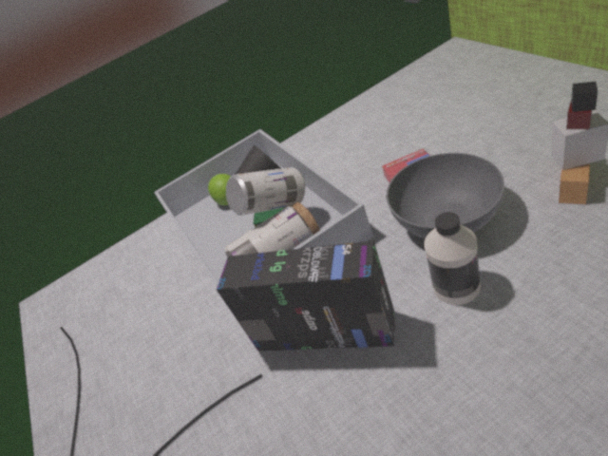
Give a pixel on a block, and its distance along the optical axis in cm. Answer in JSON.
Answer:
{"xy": [579, 142], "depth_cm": 67.2}

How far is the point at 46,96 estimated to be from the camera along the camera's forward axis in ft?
14.559

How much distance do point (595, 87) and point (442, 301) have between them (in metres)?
0.351

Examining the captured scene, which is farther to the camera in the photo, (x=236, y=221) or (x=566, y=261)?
(x=236, y=221)

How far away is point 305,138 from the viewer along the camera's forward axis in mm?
1081

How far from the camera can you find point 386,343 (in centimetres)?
62.8

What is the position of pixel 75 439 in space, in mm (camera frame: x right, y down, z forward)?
(-329, 305, 677)

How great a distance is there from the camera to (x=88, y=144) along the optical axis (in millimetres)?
3298

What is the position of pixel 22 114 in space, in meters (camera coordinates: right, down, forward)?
(-2.558, -1.031, 4.261)

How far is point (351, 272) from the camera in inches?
21.59

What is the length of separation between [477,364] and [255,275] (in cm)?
29.6

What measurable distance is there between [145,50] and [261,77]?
1905 millimetres

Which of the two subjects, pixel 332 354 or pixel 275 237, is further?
pixel 275 237

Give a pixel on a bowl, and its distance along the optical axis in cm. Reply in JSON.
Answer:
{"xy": [446, 191], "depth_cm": 79.7}

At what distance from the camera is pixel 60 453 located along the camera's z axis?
67.0 cm

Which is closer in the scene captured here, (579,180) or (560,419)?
(560,419)

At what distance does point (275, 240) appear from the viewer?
2.453 ft

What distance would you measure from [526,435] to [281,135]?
7.315ft

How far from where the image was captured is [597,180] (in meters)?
0.729
